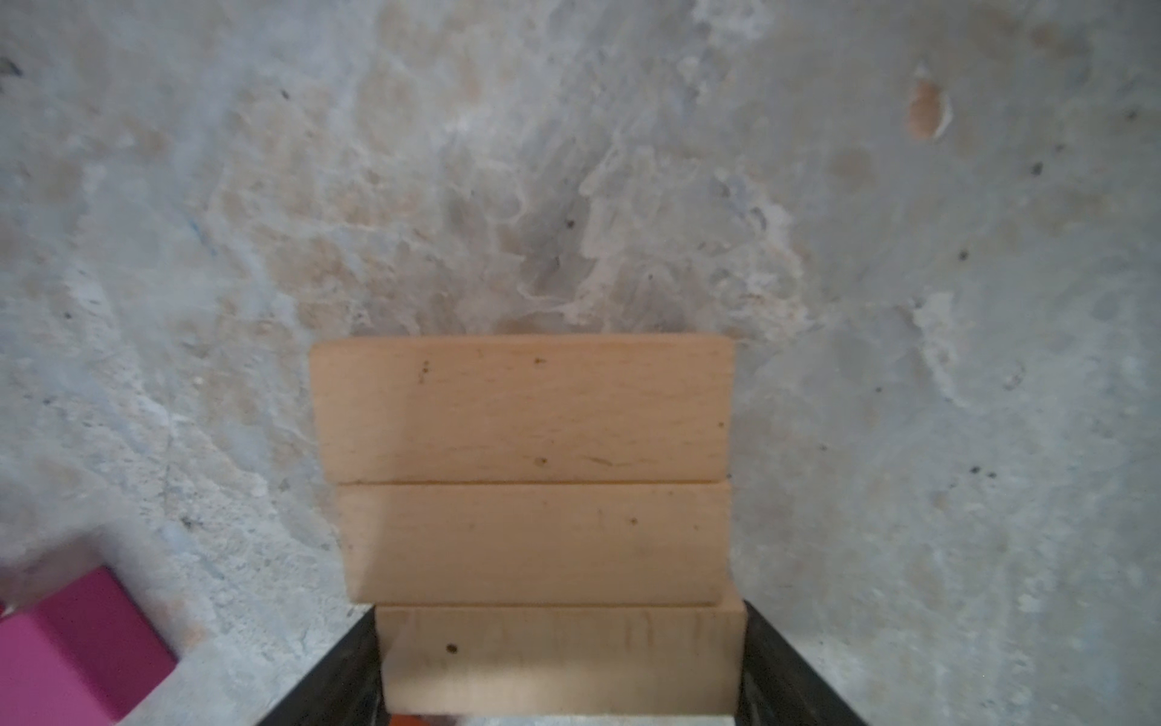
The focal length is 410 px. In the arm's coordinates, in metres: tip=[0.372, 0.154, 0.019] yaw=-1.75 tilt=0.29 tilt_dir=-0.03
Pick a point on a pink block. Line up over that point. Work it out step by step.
Pink block: at (86, 659)
Spot straight below the gripper: (555, 624)
Gap right in the picture: about -0.101 m
Gap up in the picture: about -0.002 m
Picture right, in the arm's axes = (cos(yaw), sin(yaw)) = (cos(-1.75), sin(-1.75)) = (-0.178, -0.984)
Picture up, in the arm's axes = (-sin(yaw), cos(yaw)) = (0.984, -0.178)
Move = gap right * picture right + gap up * picture up = -0.101 * (-0.178, -0.984) + (-0.002) * (0.984, -0.178) = (0.016, 0.100) m
New position = tip + move = (0.372, 0.154) + (0.016, 0.100) = (0.388, 0.254) m
Distance to move = sqrt(0.016^2 + 0.100^2) = 0.101 m
Lined up to begin with (within 0.02 m)? 0.101 >= 0.02, so no
